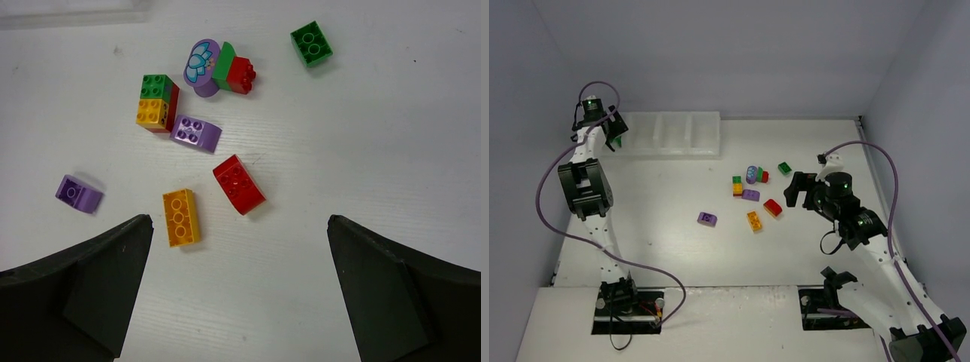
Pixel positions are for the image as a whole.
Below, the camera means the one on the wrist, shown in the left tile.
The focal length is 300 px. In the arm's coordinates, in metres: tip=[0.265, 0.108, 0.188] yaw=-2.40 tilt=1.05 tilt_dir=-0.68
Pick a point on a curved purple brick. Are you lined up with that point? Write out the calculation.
Curved purple brick: pixel (195, 134)
Going straight down, the gripper lands at: (283, 227)
Gap right in the picture ≈ -0.099 m
Gap up in the picture ≈ 0.111 m
Picture right, in the arm's axes = (cos(yaw), sin(yaw)) = (cos(-2.40), sin(-2.40)) = (-0.737, -0.675)
Picture up, in the arm's axes = (-sin(yaw), cos(yaw)) = (0.675, -0.737)
Move = gap right × picture right + gap up × picture up = -0.099 × (-0.737, -0.675) + 0.111 × (0.675, -0.737) = (0.148, -0.015) m
New position = tip + move = (0.265, 0.108) + (0.148, -0.015) = (0.413, 0.093) m
Length of the move = √(0.148² + (-0.015)²) = 0.149 m
Lined up (within 0.02 m)? 0.149 ≥ 0.02, so no
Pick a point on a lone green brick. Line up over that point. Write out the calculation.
Lone green brick: pixel (312, 43)
Going straight down, the gripper lands at: (283, 227)
Gap right in the picture ≈ 0.042 m
Gap up in the picture ≈ 0.207 m
Picture right, in the arm's axes = (cos(yaw), sin(yaw)) = (cos(-2.40), sin(-2.40)) = (-0.737, -0.675)
Picture up, in the arm's axes = (-sin(yaw), cos(yaw)) = (0.675, -0.737)
Move = gap right × picture right + gap up × picture up = 0.042 × (-0.737, -0.675) + 0.207 × (0.675, -0.737) = (0.109, -0.181) m
New position = tip + move = (0.265, 0.108) + (0.109, -0.181) = (0.374, -0.073) m
Length of the move = √(0.109² + (-0.181)²) = 0.211 m
Lined up before the move (within 0.02 m)? 0.211 ≥ 0.02, so no
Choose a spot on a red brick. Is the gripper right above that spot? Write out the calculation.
Red brick: pixel (238, 184)
Going straight down, the gripper lands at: (283, 227)
Gap right in the picture ≈ -0.041 m
Gap up in the picture ≈ 0.044 m
Picture right, in the arm's axes = (cos(yaw), sin(yaw)) = (cos(-2.40), sin(-2.40)) = (-0.737, -0.675)
Picture up, in the arm's axes = (-sin(yaw), cos(yaw)) = (0.675, -0.737)
Move = gap right × picture right + gap up × picture up = -0.041 × (-0.737, -0.675) + 0.044 × (0.675, -0.737) = (0.060, -0.005) m
New position = tip + move = (0.265, 0.108) + (0.060, -0.005) = (0.325, 0.103) m
Length of the move = √(0.060² + (-0.005)²) = 0.060 m
Lined up (within 0.02 m)? 0.060 ≥ 0.02, so no
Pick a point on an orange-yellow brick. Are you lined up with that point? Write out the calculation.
Orange-yellow brick: pixel (181, 217)
Going straight down, the gripper lands at: (283, 227)
Gap right in the picture ≈ -0.119 m
Gap up in the picture ≈ 0.012 m
Picture right, in the arm's axes = (cos(yaw), sin(yaw)) = (cos(-2.40), sin(-2.40)) = (-0.737, -0.675)
Picture up, in the arm's axes = (-sin(yaw), cos(yaw)) = (0.675, -0.737)
Move = gap right × picture right + gap up × picture up = -0.119 × (-0.737, -0.675) + 0.012 × (0.675, -0.737) = (0.096, 0.071) m
New position = tip + move = (0.265, 0.108) + (0.096, 0.071) = (0.361, 0.179) m
Length of the move = √(0.096² + 0.071²) = 0.119 m
Lined up (within 0.02 m)? 0.119 ≥ 0.02, so no
